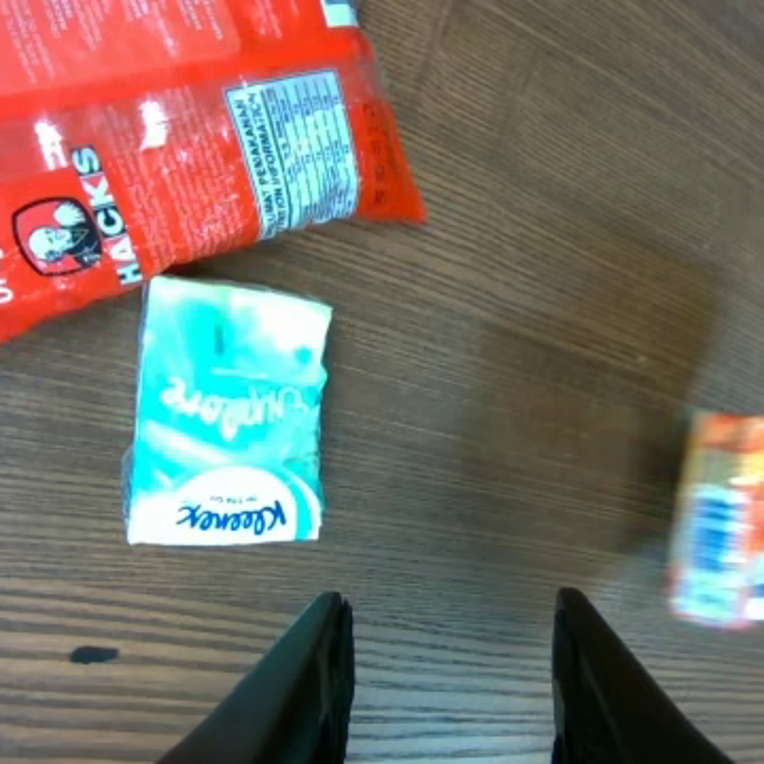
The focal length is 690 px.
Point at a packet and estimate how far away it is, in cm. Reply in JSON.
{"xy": [223, 457], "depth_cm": 18.8}
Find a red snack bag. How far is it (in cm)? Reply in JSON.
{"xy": [100, 139], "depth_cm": 16.0}
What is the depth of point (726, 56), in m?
0.30
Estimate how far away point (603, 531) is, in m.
0.30
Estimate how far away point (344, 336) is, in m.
0.23
